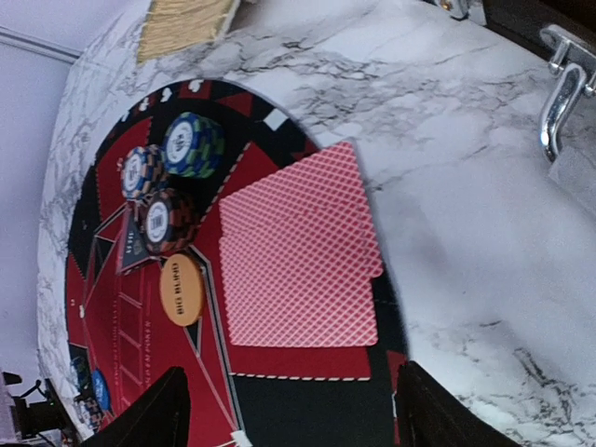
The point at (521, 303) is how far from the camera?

Around 9.5 centimeters

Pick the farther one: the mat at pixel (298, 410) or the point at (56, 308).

The point at (56, 308)

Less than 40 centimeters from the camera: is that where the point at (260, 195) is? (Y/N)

Y

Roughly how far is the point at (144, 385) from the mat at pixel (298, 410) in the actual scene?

Around 16.4 centimeters

